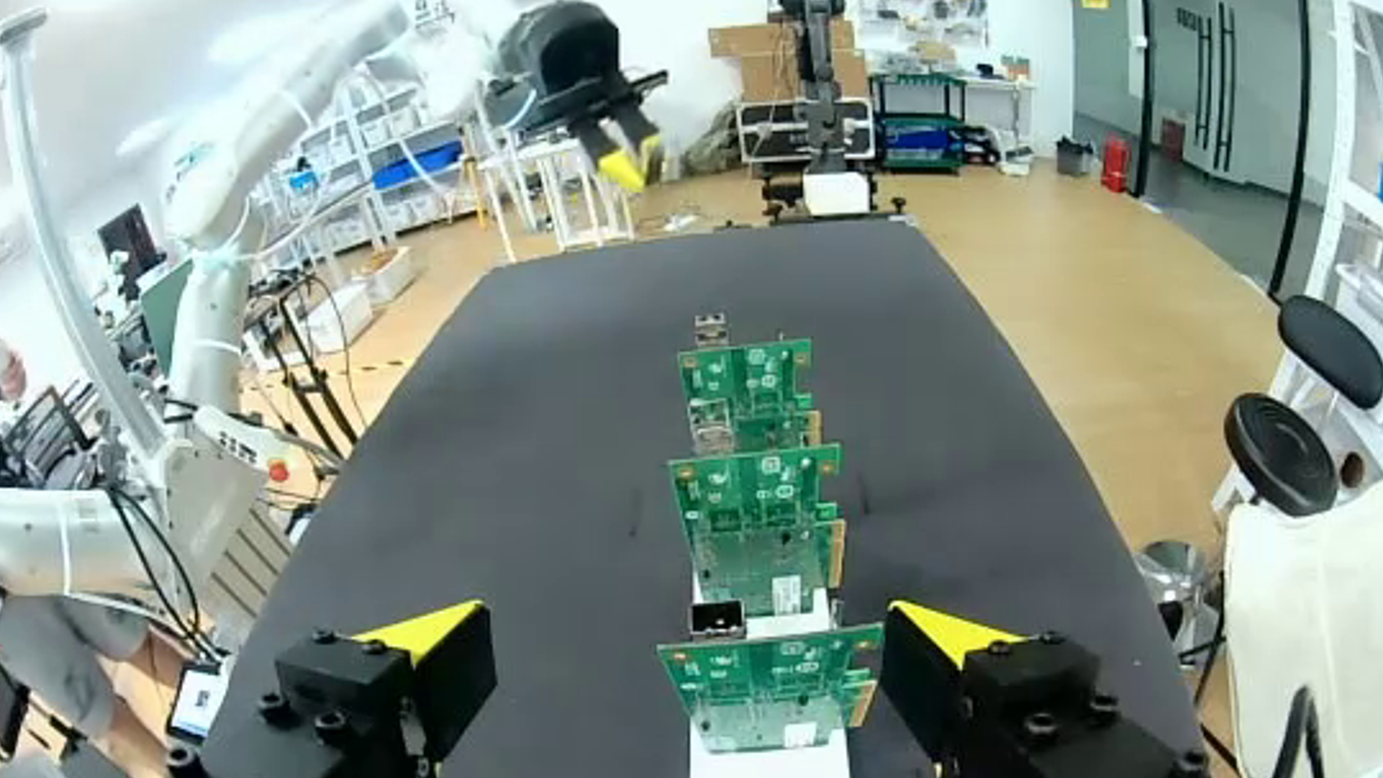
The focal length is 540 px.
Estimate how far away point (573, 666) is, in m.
0.292
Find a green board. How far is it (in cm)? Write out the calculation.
Pixel: (745, 401)
Edge pixels: (690, 403), (802, 393)
Size in pixels = √((802 - 690)² + (403 - 393)²) = 112 px
True size ≈ 5.8 cm
Depth = focal length × true size / size in pixels = 540 × 5.8 / 112 = 28.0 cm
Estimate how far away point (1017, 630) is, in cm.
26.3
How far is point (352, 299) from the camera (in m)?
2.668
